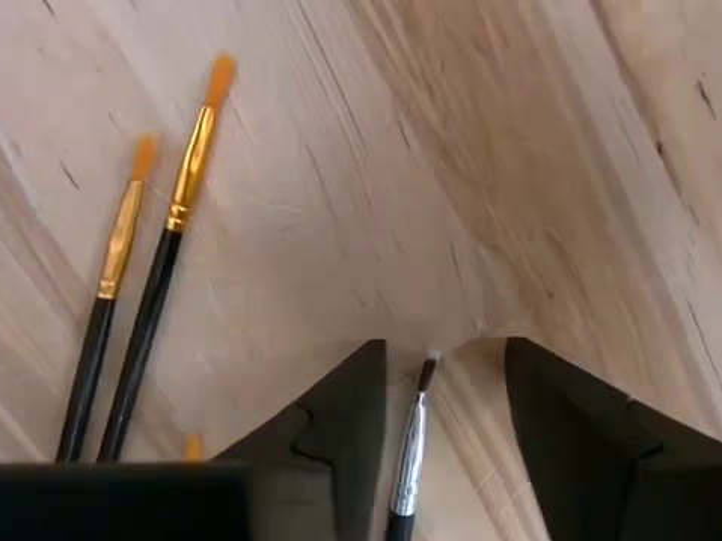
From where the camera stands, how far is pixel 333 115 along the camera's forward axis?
0.106 metres

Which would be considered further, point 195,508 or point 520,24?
point 520,24

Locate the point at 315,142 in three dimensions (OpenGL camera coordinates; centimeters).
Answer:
(-0.9, 2.8, -10.8)

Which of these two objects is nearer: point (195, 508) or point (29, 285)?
point (195, 508)

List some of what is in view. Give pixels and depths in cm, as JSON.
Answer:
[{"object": "thin brush", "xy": [412, 454], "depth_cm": 11.7}]

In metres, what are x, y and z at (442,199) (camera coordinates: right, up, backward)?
(0.018, 0.016, -0.108)

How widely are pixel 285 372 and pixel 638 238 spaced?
0.088 meters

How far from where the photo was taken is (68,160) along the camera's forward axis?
4.39 inches

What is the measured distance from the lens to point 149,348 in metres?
0.115

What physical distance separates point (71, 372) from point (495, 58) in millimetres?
121

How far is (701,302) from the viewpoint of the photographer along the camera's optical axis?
0.108 m

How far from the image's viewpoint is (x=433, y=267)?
0.111m

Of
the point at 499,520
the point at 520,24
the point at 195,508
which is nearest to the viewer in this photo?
the point at 195,508

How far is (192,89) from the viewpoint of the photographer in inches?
4.23

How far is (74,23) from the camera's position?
10.7cm

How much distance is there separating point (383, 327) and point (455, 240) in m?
0.026

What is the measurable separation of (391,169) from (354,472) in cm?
6.4

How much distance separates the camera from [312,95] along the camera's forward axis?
10.6cm
